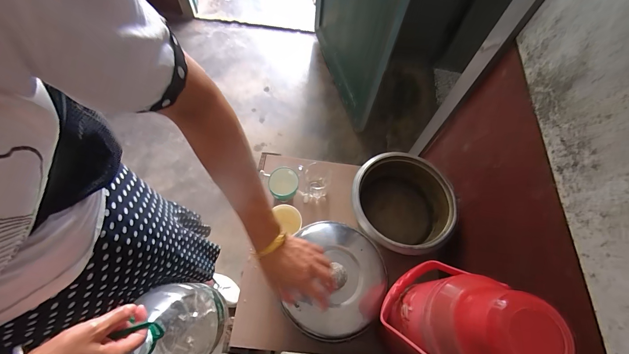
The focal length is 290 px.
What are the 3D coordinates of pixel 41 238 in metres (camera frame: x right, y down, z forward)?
(-0.303, 0.068, 0.322)

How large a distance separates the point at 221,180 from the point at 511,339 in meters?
0.397

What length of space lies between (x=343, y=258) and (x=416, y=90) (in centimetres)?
144.9

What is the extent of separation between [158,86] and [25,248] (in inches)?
9.36

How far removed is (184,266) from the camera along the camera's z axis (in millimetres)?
723

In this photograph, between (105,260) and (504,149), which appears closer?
(105,260)

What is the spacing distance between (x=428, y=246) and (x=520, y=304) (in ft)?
1.051

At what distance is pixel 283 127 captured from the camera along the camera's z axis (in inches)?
63.47

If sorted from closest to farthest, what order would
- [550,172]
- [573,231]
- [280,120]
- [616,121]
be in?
[616,121], [573,231], [550,172], [280,120]

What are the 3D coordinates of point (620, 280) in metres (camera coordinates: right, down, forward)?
(0.352, 0.120, 0.334)

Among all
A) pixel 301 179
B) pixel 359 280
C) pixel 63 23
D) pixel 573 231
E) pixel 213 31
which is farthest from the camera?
pixel 213 31

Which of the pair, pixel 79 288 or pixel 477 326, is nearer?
pixel 477 326

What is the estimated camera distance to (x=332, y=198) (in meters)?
0.822

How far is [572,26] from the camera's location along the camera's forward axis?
440 millimetres

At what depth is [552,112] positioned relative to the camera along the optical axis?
461 mm

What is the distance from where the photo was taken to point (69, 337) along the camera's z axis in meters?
0.319

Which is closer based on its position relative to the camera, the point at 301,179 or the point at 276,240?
the point at 276,240

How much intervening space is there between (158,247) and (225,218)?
76.8cm

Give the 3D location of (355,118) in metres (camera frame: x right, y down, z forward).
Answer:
(0.215, -0.302, 1.508)

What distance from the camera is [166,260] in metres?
0.628

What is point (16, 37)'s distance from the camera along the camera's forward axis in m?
0.156

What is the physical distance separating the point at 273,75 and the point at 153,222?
1.373 meters

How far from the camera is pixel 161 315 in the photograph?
47.8 cm
